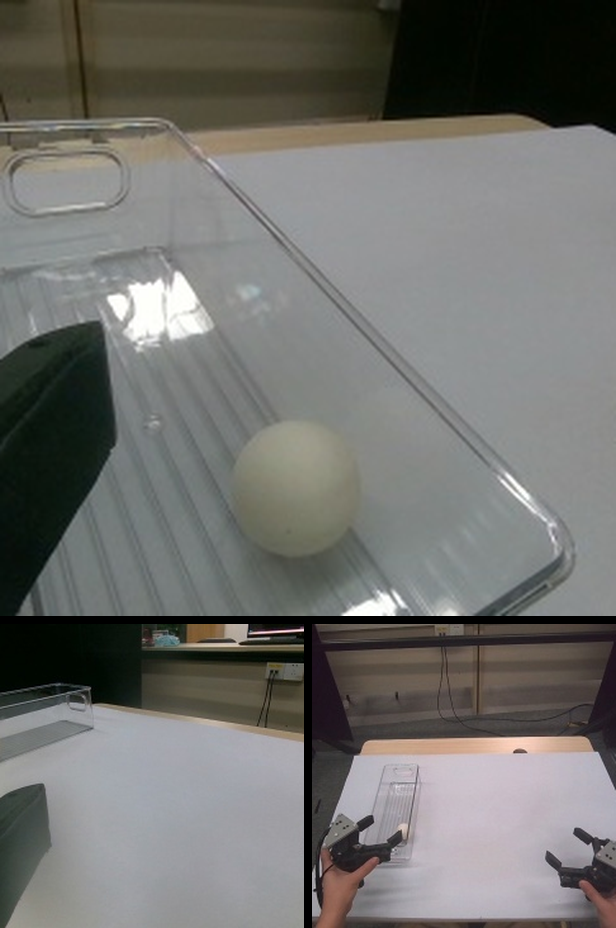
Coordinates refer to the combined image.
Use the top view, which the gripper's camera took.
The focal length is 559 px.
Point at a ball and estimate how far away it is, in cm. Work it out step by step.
Pixel: (296, 488)
Endpoints: (295, 422), (295, 555)
Apparent span = 555 - 422 = 133 px
Physical span: about 3.9 cm
Depth = focal length * physical span / apparent span = 559 * 3.9 / 133 = 16.4 cm
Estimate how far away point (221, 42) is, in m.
1.563
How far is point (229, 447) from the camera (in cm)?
21.5
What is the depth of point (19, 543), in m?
0.065
